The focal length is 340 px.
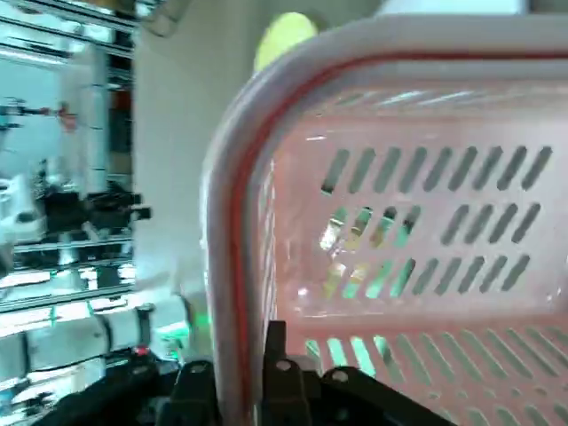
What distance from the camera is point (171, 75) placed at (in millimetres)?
1023

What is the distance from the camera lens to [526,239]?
0.855 ft

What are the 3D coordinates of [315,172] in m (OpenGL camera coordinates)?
(0.020, 0.028, -0.229)

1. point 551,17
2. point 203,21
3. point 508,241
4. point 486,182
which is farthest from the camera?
point 203,21

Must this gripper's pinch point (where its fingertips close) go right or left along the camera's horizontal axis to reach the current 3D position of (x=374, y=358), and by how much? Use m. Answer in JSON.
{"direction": "right", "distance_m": 0.070}

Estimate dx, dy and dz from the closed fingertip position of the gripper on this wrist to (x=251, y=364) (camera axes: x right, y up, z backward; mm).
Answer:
(-1, 12, 58)

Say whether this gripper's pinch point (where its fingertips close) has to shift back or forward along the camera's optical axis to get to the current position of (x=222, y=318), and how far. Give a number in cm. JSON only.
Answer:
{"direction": "back", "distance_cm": 6.2}

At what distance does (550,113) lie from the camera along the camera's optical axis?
0.711 ft

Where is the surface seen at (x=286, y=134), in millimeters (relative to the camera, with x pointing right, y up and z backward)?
(0, 20, -86)

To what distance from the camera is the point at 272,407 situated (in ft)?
0.27

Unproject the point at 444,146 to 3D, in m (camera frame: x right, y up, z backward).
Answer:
(0.106, 0.045, -0.227)

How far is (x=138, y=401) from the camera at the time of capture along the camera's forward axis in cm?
9.6

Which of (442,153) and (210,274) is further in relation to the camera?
(442,153)

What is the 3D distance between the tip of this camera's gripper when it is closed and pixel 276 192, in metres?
0.10

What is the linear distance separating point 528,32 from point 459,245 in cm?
20.6

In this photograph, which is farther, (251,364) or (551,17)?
(251,364)

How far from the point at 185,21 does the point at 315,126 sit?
0.89m

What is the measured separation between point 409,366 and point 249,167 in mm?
207

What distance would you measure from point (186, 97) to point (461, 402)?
93.6 cm

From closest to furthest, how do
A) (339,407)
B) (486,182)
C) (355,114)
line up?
(339,407), (355,114), (486,182)

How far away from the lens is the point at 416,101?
14.8 cm

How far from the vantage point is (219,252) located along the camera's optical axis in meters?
0.09

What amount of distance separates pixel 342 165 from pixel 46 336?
0.79 meters

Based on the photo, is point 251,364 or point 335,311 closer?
point 251,364

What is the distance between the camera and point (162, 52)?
1072 mm

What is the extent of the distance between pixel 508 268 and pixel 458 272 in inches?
1.63

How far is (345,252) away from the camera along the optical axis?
24.6cm
